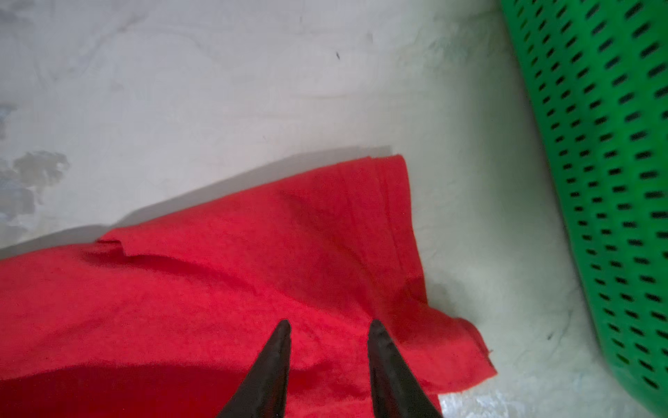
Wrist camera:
Horizontally in the photo, is the path from the red cloth at (140, 318) to the green basket at (590, 47) to the right or to the left?
right
To reach the red cloth at (140, 318), which vertical direction in the picture must the green basket at (590, 47) travel?
down
